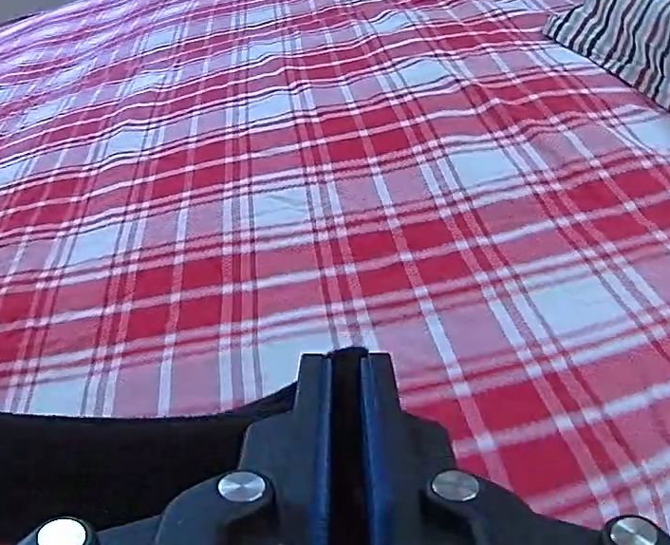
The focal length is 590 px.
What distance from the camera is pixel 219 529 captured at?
0.07 metres

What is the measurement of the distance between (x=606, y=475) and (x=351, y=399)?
173 millimetres

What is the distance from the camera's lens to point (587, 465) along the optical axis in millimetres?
236

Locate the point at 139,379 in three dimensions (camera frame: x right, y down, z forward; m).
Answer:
(-0.124, 0.070, 0.355)

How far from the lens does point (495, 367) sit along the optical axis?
1.000 feet

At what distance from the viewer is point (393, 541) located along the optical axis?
7.3 centimetres

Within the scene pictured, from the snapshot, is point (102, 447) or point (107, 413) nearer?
point (102, 447)

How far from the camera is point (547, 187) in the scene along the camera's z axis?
0.42 m

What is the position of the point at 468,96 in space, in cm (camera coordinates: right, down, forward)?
(12.7, -16.6, 52.9)

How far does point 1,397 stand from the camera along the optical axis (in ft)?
1.21

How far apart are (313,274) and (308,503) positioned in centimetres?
32.5

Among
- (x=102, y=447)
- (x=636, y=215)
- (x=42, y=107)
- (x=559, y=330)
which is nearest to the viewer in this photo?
(x=102, y=447)

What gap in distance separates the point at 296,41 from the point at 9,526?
677mm

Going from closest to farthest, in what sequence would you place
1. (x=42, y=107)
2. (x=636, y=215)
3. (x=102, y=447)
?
(x=102, y=447) < (x=636, y=215) < (x=42, y=107)

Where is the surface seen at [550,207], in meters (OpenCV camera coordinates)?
(0.156, -0.045, 0.401)

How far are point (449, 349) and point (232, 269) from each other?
0.18m

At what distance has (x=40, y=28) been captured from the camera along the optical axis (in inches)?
44.47

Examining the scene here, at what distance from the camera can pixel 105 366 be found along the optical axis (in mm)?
372

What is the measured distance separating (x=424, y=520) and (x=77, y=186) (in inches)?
22.25

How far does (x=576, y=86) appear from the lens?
0.51 meters

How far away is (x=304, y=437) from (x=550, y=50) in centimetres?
59.5

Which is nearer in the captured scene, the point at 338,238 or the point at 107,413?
the point at 107,413

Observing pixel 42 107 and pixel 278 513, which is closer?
pixel 278 513
